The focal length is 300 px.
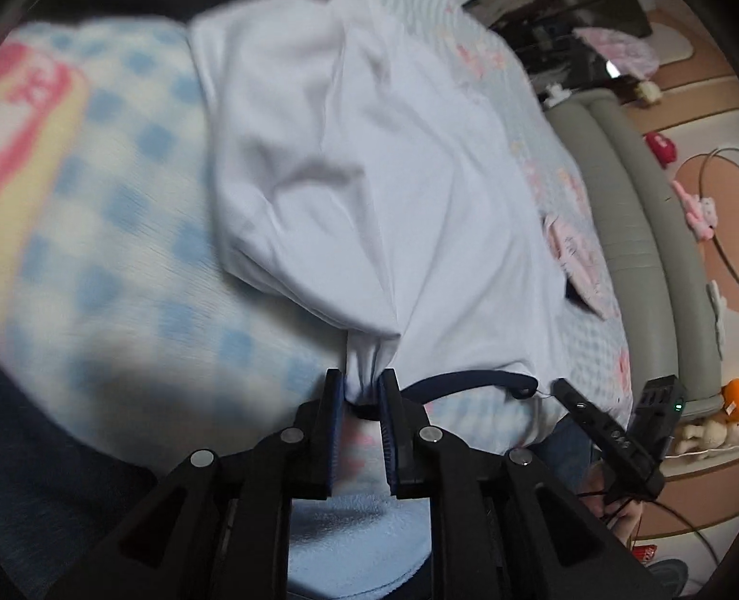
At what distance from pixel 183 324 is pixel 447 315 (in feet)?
0.453

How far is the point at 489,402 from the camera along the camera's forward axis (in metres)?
0.195

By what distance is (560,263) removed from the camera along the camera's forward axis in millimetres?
425

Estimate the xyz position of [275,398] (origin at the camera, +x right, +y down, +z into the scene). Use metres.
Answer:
(-0.035, 0.037, 0.102)

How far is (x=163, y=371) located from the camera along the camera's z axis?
76mm

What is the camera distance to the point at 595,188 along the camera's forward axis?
86.5 cm

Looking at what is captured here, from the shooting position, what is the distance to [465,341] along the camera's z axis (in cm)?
18.2

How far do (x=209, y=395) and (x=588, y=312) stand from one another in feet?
2.132

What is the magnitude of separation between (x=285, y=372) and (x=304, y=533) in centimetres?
7.8

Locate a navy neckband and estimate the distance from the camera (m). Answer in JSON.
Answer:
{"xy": [484, 379], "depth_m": 0.173}

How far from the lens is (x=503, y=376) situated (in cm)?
18.6

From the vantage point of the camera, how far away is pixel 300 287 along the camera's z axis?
10.2 centimetres

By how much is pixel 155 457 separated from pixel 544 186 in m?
0.788

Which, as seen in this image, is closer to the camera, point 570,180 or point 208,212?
point 208,212

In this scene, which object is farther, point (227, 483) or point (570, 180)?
point (570, 180)

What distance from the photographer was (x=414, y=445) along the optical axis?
0.076 m

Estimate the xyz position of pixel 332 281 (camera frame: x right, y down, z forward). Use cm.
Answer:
(-1.4, -0.7, 11.1)
